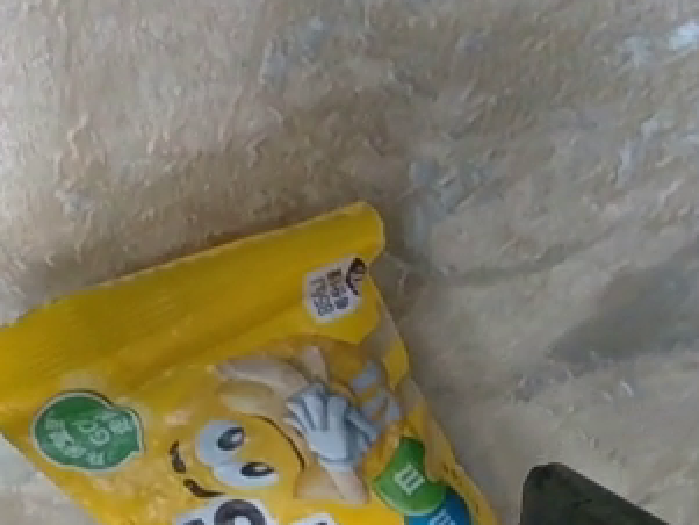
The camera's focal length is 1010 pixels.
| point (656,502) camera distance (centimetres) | 17.8 |
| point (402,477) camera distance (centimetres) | 14.4 |
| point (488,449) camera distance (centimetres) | 17.0 |
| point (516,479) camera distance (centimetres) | 17.5 |
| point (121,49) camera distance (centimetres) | 12.8 |
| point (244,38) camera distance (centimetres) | 12.8 |
